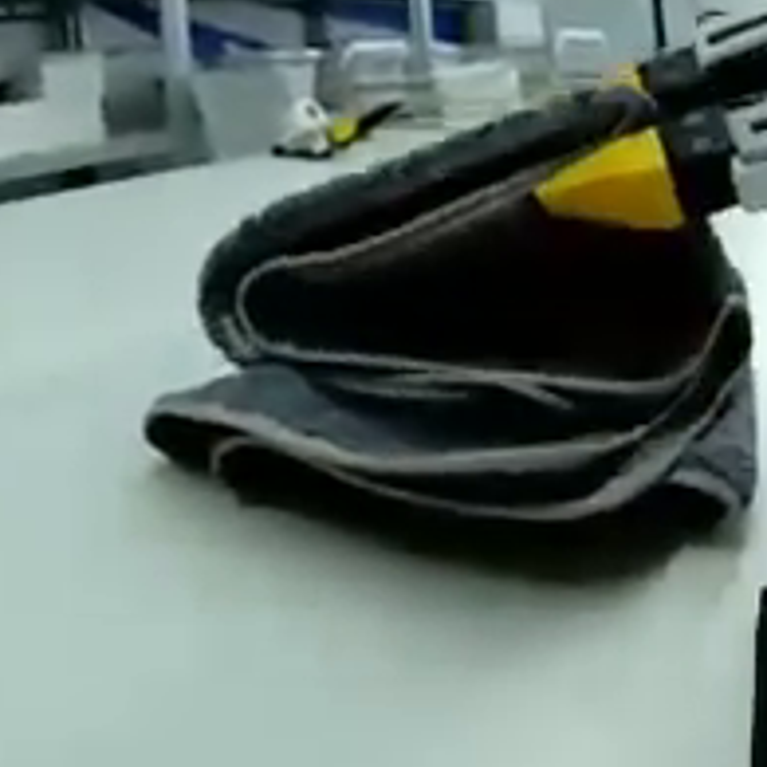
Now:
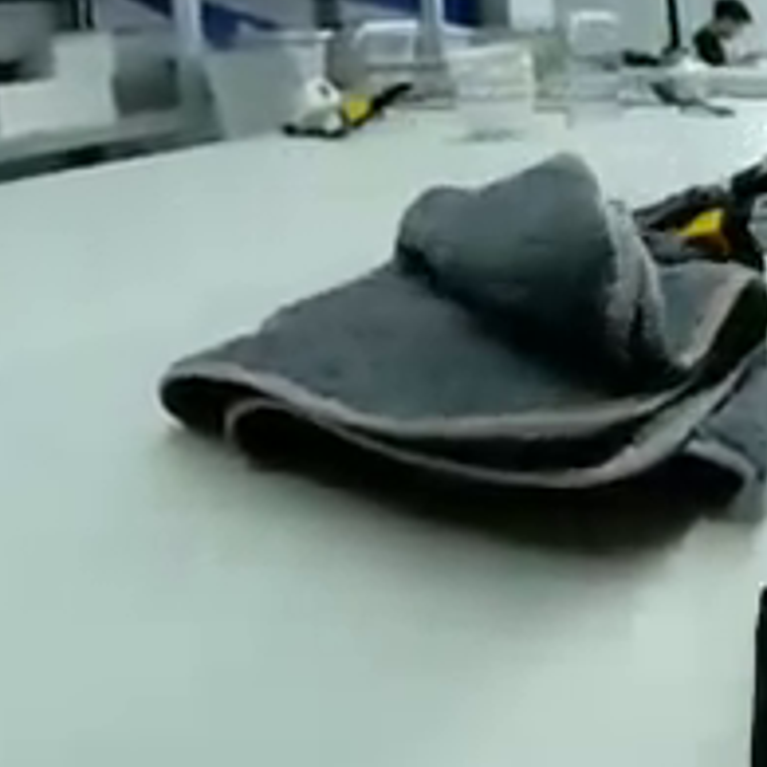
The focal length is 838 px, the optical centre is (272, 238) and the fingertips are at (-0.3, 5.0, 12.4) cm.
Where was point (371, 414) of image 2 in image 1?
[355, 452]
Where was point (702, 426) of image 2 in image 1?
[686, 454]
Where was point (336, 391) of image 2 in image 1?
[320, 429]
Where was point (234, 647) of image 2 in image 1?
[221, 678]
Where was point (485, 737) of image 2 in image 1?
[471, 766]
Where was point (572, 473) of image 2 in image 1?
[557, 506]
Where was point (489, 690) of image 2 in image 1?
[480, 714]
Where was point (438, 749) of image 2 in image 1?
out of view
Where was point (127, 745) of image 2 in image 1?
out of view
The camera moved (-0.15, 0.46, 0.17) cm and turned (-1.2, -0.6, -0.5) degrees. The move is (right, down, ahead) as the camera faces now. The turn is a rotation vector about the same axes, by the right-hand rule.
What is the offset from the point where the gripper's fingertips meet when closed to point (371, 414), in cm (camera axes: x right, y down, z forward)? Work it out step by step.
Match in image 1: (355, 452)
Lens distortion: too large to triangulate
Depth ≈ 24.8 cm
Right of the camera = (x - centre x) · depth / focal length = (371 - 272) · 24.8 / 838 = 2.9 cm
Down from the camera = (y - centre y) · depth / focal length = (414 - 238) · 24.8 / 838 = 5.2 cm
Offset = (right, down, depth) - fingertips = (2.9, 5.2, 24.8) - (-0.3, 5.0, 12.4) = (3.2, 0.2, 12.4) cm
Between the fingers? no
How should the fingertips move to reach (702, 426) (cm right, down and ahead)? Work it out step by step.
Match in image 1: (686, 454)
Lens distortion: too large to triangulate
Depth ≈ 22.0 cm
Right of the camera ≈ 12.7 cm
Down from the camera ≈ 5.6 cm
Offset = (right, down, depth) - fingertips = (12.7, 5.6, 22.0) - (-0.3, 5.0, 12.4) = (13.0, 0.6, 9.6) cm
Between the fingers? no
